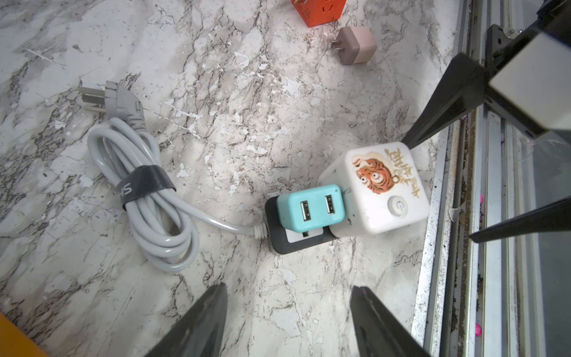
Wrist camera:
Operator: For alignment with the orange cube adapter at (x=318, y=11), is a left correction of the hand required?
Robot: No.
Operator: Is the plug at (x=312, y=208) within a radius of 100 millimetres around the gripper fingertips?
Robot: Yes.
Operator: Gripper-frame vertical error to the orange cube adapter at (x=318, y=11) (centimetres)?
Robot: Shift 16.2 centimetres up.
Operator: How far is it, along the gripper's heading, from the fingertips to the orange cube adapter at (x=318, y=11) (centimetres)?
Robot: About 29.6 centimetres, forward only.
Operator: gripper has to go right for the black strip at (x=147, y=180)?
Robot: No.
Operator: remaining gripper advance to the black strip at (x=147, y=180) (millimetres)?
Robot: About 81 millimetres along the axis.
